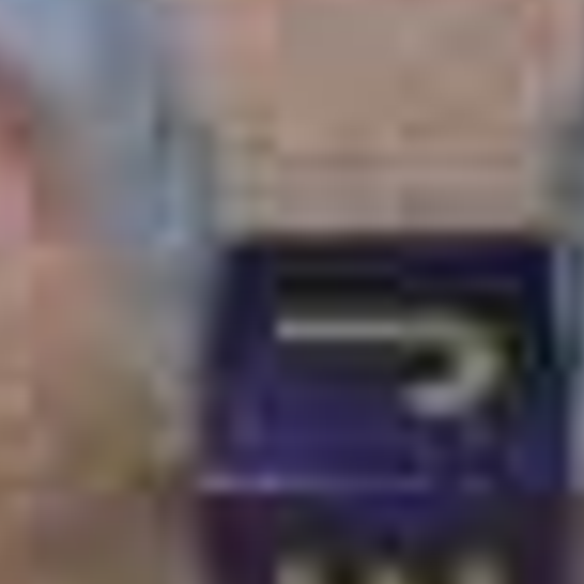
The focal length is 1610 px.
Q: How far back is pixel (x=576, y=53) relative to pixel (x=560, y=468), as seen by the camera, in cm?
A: 14.7
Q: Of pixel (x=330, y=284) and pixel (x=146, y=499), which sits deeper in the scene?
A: pixel (x=146, y=499)
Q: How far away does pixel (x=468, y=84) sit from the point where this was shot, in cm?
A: 30.2
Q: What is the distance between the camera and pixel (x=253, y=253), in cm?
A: 17.5
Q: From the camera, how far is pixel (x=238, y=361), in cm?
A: 16.5
